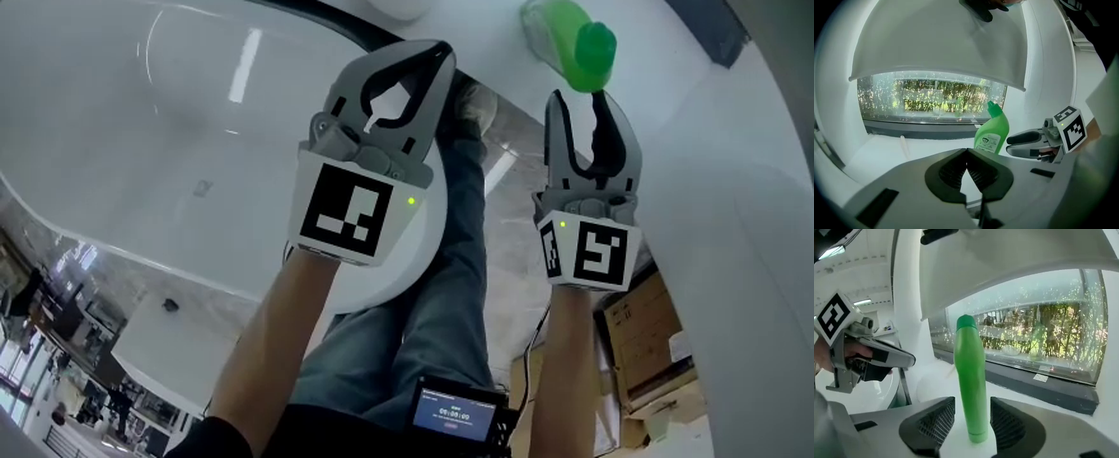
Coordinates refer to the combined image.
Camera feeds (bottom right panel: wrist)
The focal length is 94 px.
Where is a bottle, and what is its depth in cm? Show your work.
Pixel: (972, 371)
Endpoints: (958, 379), (985, 377)
Size in the image = √((985 − 958)² + (379 − 377)²) = 27 px
Actual size ≈ 3.1 cm
Distance = focal length × actual size / size in the image = 94 × 3.1 / 27 = 10.8 cm
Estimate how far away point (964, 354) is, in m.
0.100
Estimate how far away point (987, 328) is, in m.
0.455
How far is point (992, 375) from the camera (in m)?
0.326
